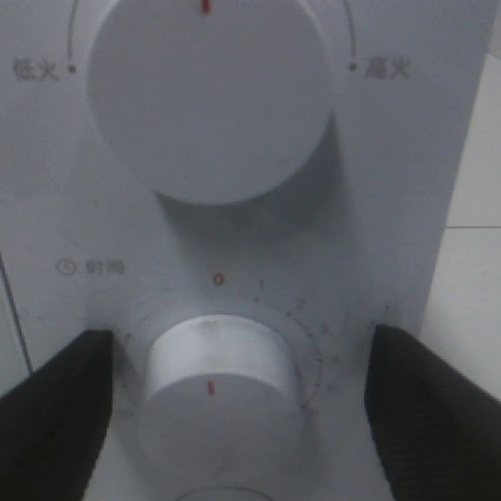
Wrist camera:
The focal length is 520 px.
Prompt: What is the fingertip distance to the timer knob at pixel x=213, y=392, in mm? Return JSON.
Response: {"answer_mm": 15}

